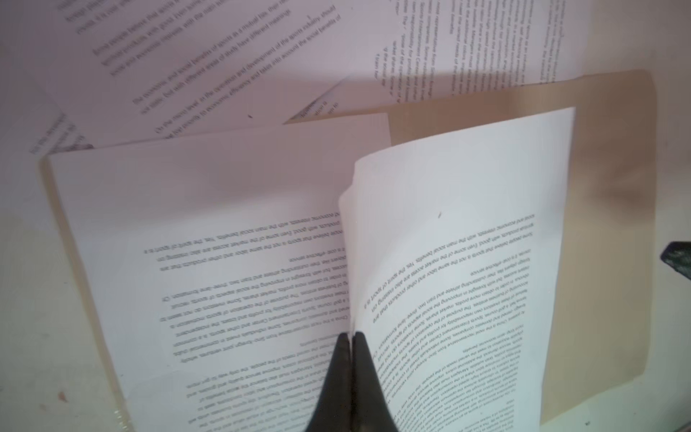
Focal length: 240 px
Q: What depth does the camera see point (216, 401) at in mm? Digits only.
A: 180
Q: Compute the depth of point (488, 255) in camera coordinates. Give it in mm. Digits only.
A: 204
Q: Please report the distance between the lens and point (549, 18). Give it in mm. Digits only.
A: 201
Q: What's the camera depth reading for point (104, 108) in mm? Digits only.
A: 147
Q: Let me know the depth of point (391, 63). Give it in mm. Digits only.
A: 179
Q: Is it the case that point (125, 285) is closer to the camera than point (469, 260)?
A: Yes.
